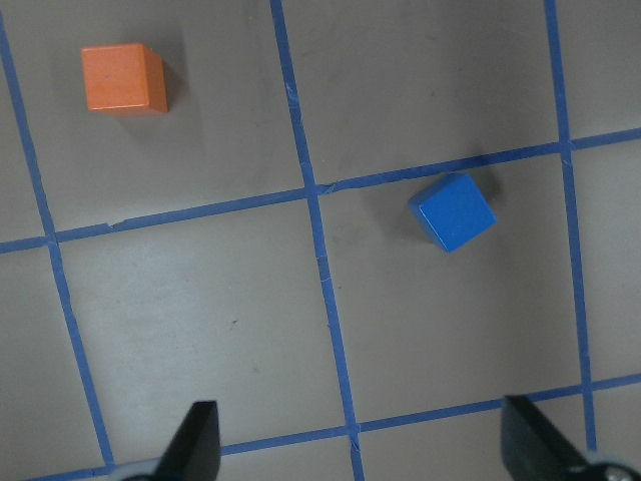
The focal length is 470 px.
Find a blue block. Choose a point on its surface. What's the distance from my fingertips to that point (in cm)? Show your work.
Where the fingertips would meet: pixel (356, 408), depth ≈ 16.0 cm
Blue block: pixel (453, 210), depth ≈ 38.3 cm
Forward = object depth − fingertip depth = 38.3 − 16.0 = 22.3 cm
Right of the fingertips ≈ 9.6 cm
Down from the fingertips ≈ -8.2 cm
Straight-line distance = √(forward² + right² + down²) = √(22.3² + 9.6² + (-8.2)²) = 25.6 cm
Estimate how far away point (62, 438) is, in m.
0.461
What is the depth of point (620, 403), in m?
0.465
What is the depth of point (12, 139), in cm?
41.8
